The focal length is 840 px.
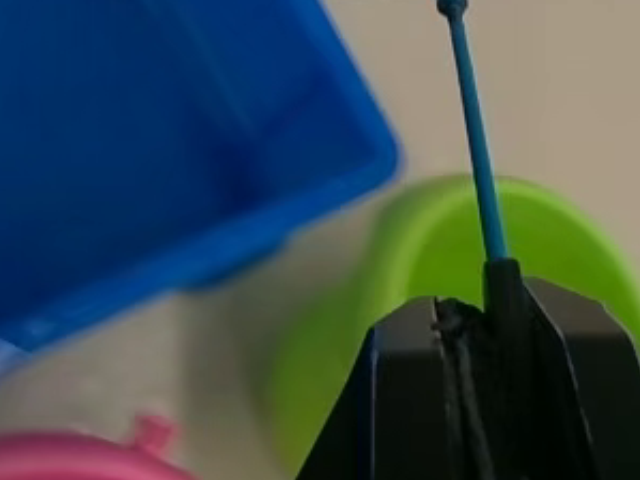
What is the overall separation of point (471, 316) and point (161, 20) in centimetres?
23.9

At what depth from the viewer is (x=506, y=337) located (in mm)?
79

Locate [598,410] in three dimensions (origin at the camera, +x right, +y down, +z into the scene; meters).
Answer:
(0.022, 0.013, 0.064)

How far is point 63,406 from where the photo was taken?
0.779 feet

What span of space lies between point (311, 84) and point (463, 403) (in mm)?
186

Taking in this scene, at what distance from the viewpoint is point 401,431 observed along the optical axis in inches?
2.54

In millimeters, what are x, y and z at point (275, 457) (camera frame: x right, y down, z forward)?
(-14, 69, 268)

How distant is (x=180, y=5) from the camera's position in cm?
28.6

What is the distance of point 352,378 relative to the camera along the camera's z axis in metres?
0.075

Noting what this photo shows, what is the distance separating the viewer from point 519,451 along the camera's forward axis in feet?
0.223

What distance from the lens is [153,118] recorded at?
0.286 meters

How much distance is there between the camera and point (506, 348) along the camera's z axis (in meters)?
0.078

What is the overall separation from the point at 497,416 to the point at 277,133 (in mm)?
204

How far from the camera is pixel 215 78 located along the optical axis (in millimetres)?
284

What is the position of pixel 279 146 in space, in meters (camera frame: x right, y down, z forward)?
(-0.012, -0.029, 0.268)
